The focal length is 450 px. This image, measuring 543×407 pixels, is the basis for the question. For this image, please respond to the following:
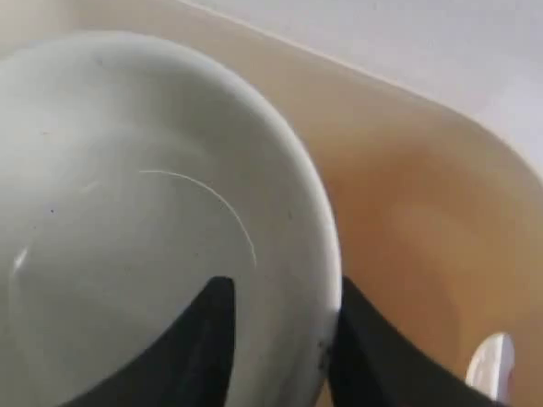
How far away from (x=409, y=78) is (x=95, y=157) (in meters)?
0.125

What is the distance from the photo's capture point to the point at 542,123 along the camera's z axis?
0.177 metres

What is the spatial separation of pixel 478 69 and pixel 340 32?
5.5cm

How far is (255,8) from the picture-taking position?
187mm

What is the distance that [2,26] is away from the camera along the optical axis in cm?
18.9

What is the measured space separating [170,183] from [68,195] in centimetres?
2.7

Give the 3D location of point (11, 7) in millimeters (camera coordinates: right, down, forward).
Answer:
(-107, -81, 186)

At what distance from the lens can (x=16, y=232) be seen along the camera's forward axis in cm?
12.0

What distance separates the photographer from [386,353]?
8.2 cm

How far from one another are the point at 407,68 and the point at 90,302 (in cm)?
14.3

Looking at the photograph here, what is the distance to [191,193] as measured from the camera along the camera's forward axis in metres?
0.131

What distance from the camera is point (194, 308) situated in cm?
9.8

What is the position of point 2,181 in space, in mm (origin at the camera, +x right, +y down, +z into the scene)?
(-67, -5, 115)

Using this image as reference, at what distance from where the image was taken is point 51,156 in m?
0.120

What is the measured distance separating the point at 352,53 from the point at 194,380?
0.150 m

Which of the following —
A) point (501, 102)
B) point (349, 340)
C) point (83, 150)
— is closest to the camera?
point (349, 340)

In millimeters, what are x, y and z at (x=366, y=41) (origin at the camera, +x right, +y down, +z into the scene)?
(38, -65, 180)

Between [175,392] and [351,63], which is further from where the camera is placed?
[351,63]

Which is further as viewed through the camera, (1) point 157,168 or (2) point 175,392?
(1) point 157,168

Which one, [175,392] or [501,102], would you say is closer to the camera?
[175,392]

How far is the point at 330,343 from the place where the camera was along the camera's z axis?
10.6 centimetres

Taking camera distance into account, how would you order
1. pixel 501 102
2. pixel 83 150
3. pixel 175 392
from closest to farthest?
pixel 175 392 < pixel 83 150 < pixel 501 102
